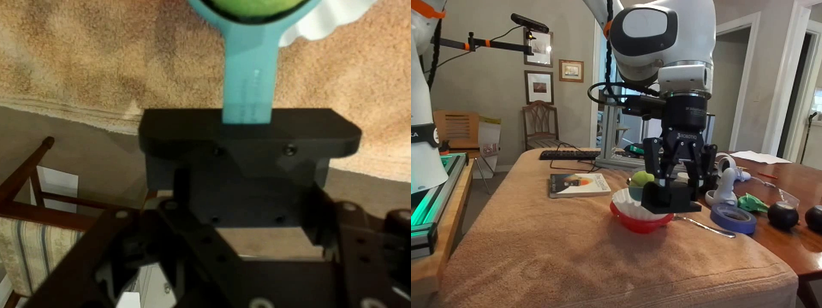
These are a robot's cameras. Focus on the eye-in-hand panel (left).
Q: How far is the ladle at (251, 65) from me, looking through this camera? Report lengths in m. Tell me briefly.
A: Depth: 0.134 m.
Q: Taking depth into account, what's the distance between the spot at (87, 296) and the ladle at (251, 65)? Report lengths in m. Tell me briefly.
A: approx 0.105 m
Q: Is the distance from the camera to the spot at (23, 262) smaller than the distance from the camera to the spot at (212, 213)? Answer yes or no.
A: No
Q: is the spot at (147, 20) more distant from the lens than the spot at (87, 296)
Answer yes or no.
A: Yes
Q: If you measured from the camera, would the spot at (0, 271) or the spot at (153, 183) be closer? Tell me briefly.
A: The spot at (153, 183), by the look of it.
Q: What's the camera's distance to the spot at (211, 274)? Report lengths in m. Tell me briefly.
A: I'd estimate 0.081 m.
